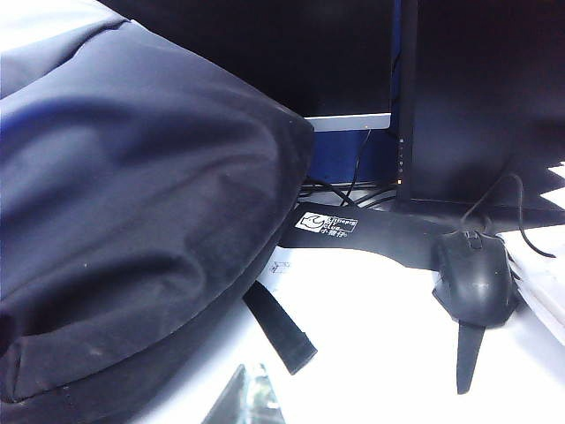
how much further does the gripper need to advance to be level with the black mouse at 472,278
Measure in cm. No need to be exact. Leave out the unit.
21
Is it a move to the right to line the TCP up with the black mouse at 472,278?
Yes
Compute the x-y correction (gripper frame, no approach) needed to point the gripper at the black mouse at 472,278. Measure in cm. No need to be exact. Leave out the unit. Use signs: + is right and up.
[17, -15]
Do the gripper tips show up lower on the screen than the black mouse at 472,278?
Yes
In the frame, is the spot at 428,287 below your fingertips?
No
